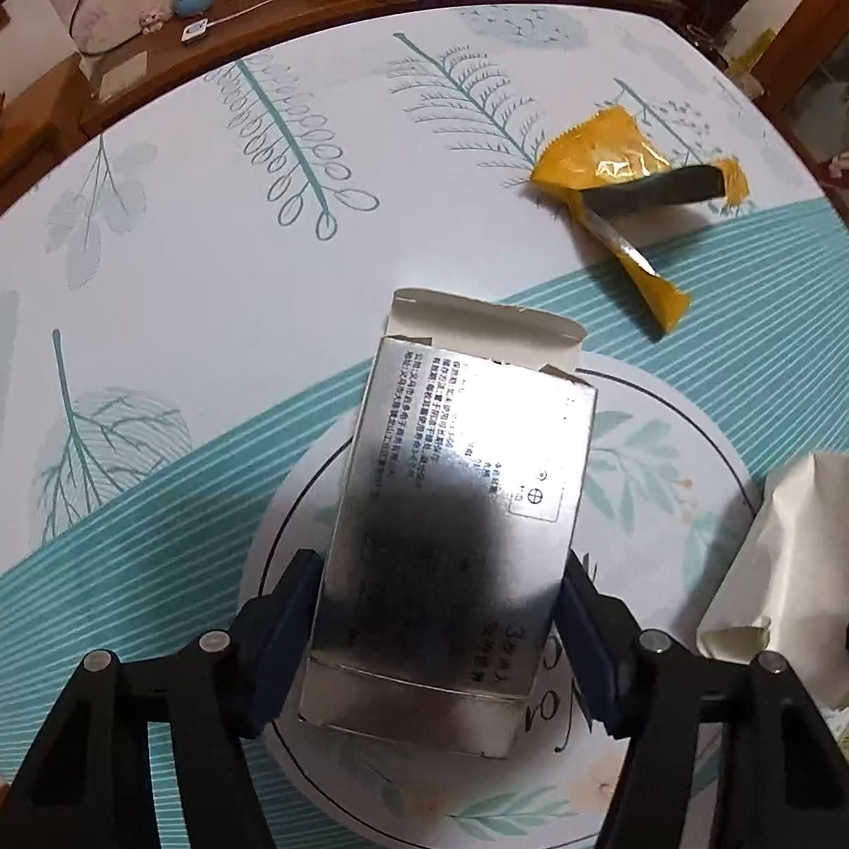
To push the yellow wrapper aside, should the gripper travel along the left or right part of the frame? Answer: right
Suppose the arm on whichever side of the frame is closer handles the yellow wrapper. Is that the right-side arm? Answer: yes
